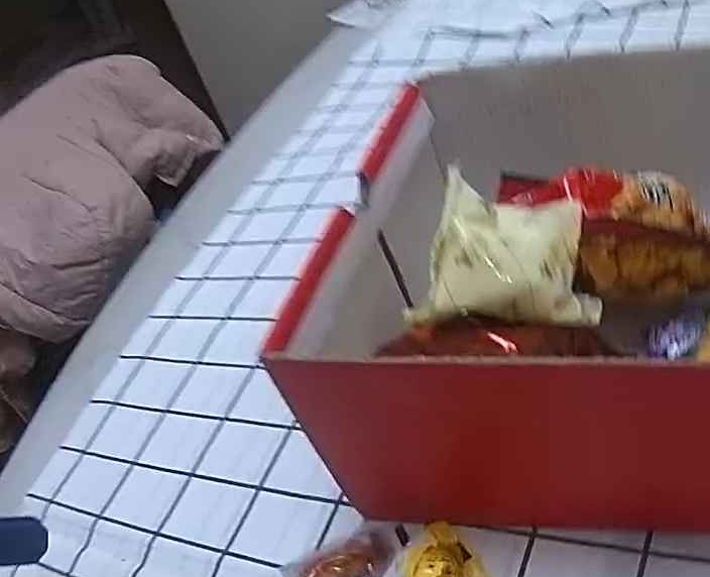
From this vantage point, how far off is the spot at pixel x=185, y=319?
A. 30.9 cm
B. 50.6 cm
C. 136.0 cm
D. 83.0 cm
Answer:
B
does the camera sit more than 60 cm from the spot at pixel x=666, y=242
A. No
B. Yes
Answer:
A
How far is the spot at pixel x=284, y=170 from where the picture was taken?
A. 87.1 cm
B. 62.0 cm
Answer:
B
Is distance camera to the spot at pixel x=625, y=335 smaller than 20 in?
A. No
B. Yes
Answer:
B
